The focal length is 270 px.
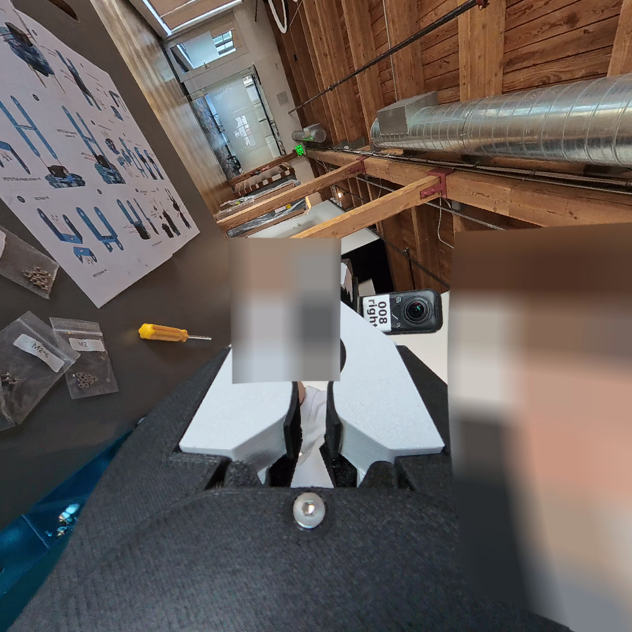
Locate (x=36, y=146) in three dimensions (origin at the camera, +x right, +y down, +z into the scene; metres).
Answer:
(-0.247, -0.150, 0.247)

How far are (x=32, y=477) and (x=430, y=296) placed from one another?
310 mm

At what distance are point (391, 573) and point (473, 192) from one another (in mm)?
2909

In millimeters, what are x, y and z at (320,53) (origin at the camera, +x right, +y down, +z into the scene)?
(90, -4786, 5054)

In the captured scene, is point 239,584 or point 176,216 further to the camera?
point 176,216

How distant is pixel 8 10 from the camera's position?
270 mm

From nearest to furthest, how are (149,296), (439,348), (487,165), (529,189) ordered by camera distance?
(149,296), (529,189), (487,165), (439,348)

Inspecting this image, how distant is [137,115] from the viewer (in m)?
0.542

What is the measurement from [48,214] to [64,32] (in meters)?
0.377

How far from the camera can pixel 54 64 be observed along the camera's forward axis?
1.087 ft

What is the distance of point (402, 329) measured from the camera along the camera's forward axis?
0.279m

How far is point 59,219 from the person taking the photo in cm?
24.2

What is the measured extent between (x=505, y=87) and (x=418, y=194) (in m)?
1.013

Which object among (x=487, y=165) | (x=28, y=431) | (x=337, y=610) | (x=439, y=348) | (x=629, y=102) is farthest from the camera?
(x=439, y=348)

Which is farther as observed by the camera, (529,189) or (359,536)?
(529,189)

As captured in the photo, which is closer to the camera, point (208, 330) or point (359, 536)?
point (359, 536)

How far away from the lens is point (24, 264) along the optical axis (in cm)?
19.4

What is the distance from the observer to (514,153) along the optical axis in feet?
5.709

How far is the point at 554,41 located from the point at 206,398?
10.127ft

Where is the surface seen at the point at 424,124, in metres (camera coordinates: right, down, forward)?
(0.989, -1.737, 2.499)

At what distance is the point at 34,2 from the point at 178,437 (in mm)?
605

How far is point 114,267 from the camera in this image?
0.287 meters

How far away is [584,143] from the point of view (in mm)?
1317
